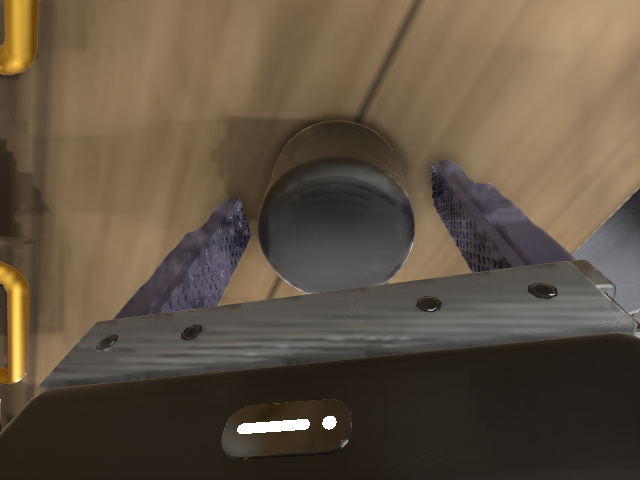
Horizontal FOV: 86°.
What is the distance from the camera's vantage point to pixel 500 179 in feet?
0.639

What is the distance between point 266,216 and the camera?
0.467ft

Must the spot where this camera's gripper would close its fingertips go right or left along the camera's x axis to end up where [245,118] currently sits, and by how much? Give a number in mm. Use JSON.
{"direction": "left", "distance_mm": 49}

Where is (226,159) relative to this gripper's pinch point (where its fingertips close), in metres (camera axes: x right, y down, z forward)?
(-0.062, -0.026, 0.014)

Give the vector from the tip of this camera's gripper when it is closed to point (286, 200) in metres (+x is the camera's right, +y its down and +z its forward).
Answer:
(-0.022, 0.005, -0.047)

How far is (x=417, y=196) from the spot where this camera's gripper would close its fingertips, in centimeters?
5.3

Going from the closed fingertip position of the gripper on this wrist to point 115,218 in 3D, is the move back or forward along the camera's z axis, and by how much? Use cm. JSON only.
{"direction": "forward", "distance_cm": 3.7}

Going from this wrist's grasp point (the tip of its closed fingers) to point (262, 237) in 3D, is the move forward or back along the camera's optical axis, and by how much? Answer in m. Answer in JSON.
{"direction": "back", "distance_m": 0.037}

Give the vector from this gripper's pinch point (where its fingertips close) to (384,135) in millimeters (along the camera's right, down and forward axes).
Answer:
(27, -36, 2)

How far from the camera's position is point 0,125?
0.642ft

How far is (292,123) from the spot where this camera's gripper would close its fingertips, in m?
0.048

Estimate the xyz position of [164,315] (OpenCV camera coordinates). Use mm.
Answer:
(-37, 18, 83)

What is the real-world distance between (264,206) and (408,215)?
0.059 metres

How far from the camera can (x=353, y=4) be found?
158mm

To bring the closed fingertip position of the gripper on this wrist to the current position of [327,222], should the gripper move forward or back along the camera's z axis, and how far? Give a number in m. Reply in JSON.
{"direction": "back", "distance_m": 0.044}

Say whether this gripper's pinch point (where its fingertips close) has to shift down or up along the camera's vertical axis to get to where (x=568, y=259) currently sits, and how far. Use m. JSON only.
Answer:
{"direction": "down", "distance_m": 0.026}

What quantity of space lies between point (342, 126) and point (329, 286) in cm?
8.1

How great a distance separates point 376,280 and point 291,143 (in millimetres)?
85

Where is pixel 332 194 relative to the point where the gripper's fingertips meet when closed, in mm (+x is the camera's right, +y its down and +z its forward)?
(-3, 3, -50)

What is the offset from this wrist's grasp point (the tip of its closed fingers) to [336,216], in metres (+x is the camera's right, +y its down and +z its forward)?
(-0.002, 0.011, -0.045)
